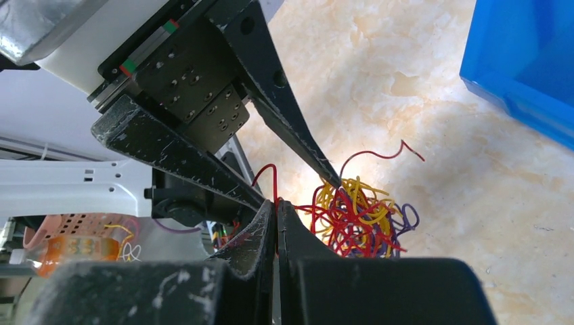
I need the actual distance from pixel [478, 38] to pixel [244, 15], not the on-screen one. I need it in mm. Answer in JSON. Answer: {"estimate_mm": 179}
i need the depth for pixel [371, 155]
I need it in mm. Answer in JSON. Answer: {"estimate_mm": 339}
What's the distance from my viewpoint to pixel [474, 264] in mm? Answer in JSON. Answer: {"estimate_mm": 247}
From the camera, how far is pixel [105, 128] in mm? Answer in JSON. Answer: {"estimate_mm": 116}
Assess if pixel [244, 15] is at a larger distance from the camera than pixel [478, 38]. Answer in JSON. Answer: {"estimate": false}
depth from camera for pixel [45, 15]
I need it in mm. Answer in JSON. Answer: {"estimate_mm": 85}
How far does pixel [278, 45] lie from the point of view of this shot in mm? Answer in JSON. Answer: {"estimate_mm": 517}
